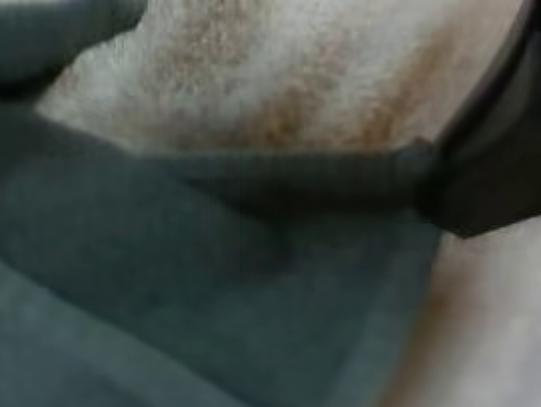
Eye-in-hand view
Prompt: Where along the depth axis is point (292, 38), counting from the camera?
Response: 0.43 metres

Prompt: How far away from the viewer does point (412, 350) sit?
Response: 0.39 metres

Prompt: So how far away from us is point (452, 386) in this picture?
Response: 0.39 metres

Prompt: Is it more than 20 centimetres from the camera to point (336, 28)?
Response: yes

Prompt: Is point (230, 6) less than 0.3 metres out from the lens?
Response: no

